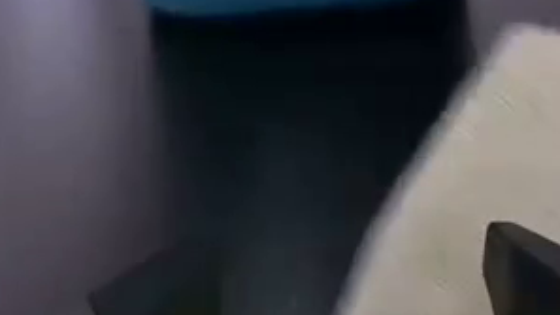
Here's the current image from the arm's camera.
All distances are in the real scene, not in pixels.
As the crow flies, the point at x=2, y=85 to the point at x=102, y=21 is 2.1 in.
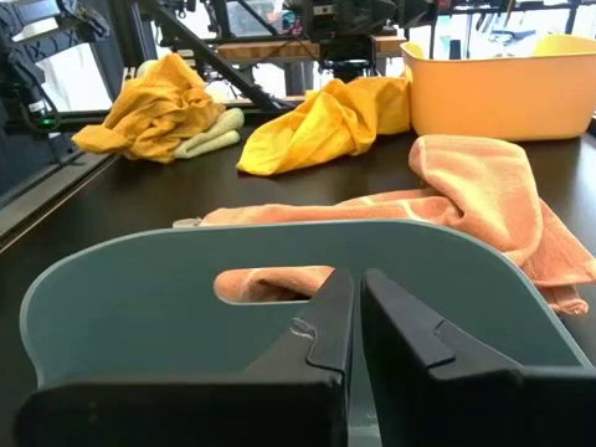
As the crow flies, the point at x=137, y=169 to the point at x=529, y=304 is 22.0 in.
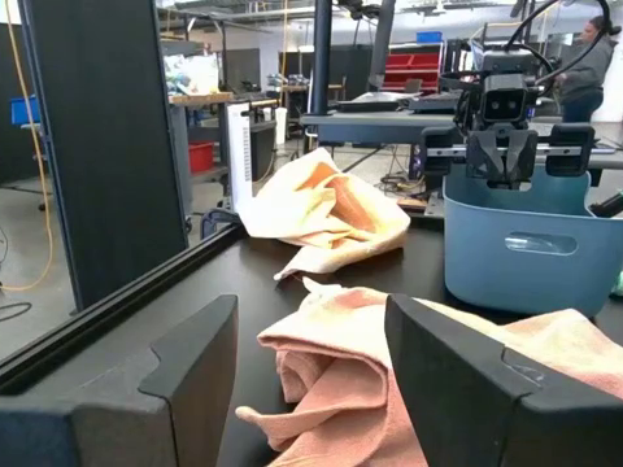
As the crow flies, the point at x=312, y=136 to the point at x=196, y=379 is 47.1 in.
